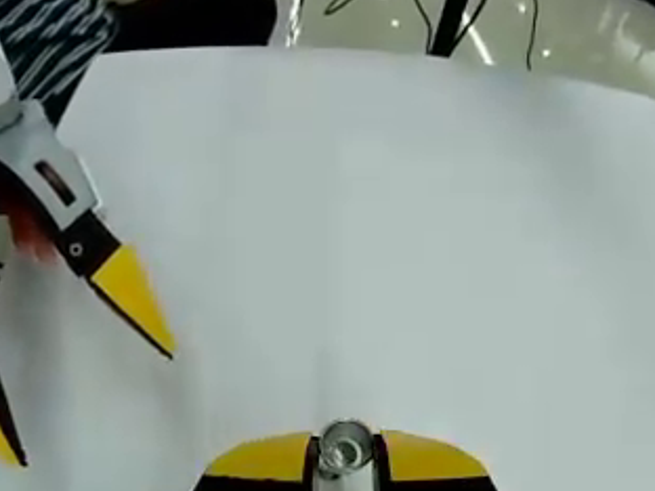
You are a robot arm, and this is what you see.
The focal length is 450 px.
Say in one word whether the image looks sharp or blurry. Blurry
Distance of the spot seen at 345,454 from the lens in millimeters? 124
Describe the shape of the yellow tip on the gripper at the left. It is a long, tapered triangle that narrows to a point.
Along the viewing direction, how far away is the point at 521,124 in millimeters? 382
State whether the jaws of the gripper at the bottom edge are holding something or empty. They are holding a small, shiny object.
